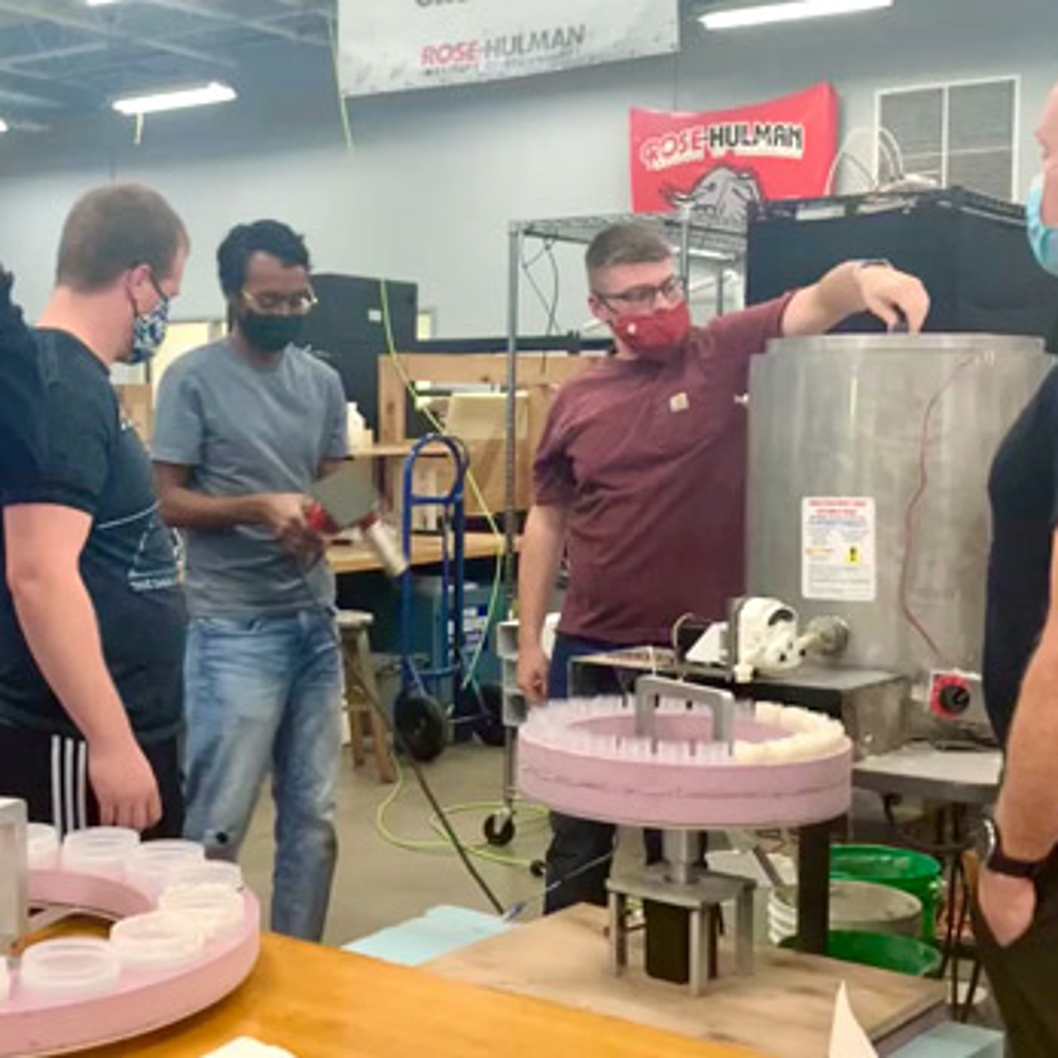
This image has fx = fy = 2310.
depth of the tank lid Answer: 15.4ft
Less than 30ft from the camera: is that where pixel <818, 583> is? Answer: yes
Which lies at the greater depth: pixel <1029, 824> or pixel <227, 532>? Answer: pixel <227, 532>
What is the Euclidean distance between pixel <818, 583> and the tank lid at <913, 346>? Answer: 1.7ft
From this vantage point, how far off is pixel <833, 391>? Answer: 15.5ft
